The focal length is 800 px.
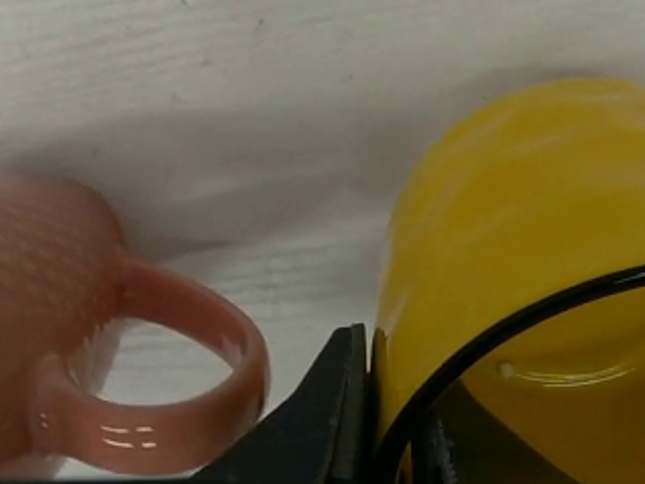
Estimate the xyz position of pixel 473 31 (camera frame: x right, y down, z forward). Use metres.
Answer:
(0.035, -0.049, 0.183)

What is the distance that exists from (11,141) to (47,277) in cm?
6.4

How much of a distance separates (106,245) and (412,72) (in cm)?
8.5

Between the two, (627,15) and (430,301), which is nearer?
(430,301)

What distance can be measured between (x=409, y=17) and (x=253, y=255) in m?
0.07

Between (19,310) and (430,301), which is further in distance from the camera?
(19,310)

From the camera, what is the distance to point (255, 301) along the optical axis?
0.720 ft

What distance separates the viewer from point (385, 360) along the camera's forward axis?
0.12 metres

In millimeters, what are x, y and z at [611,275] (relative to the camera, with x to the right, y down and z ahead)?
(35, 4, 94)

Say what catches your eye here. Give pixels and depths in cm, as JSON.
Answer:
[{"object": "yellow cup", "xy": [623, 247], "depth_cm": 9.9}]

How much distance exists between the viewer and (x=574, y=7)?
17.7 centimetres

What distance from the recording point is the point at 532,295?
0.317ft

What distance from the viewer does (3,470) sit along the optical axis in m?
0.14

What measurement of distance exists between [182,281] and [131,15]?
6.6 centimetres

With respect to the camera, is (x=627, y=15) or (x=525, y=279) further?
(x=627, y=15)

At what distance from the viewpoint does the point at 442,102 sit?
191 millimetres

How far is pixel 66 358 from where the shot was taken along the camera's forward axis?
6.34 inches

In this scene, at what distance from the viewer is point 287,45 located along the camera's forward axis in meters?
0.19
